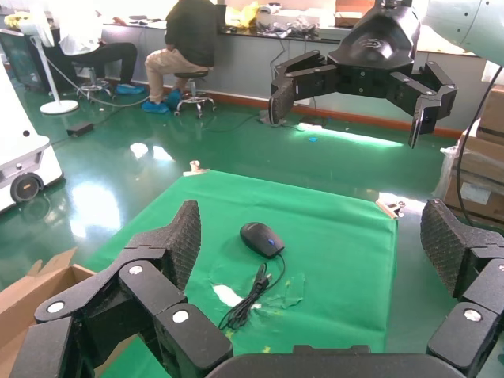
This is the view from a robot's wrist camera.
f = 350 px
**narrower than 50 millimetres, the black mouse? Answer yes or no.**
no

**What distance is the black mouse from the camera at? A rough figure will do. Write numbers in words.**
seven hundred thirty-three millimetres

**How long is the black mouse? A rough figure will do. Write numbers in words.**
ninety-six millimetres

